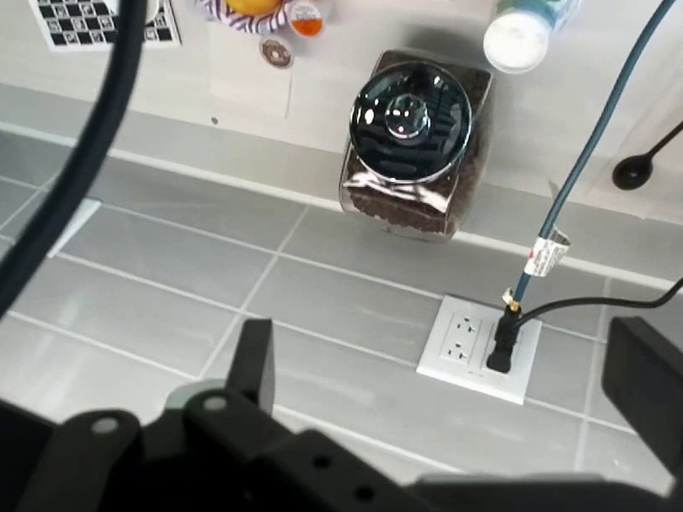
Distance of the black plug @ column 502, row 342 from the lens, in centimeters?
68.3 cm
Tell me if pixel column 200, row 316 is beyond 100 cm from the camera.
no
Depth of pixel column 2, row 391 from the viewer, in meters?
0.716 m
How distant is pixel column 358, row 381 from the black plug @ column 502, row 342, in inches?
6.5 in
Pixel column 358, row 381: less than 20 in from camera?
no
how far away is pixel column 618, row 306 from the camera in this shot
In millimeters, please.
720 mm
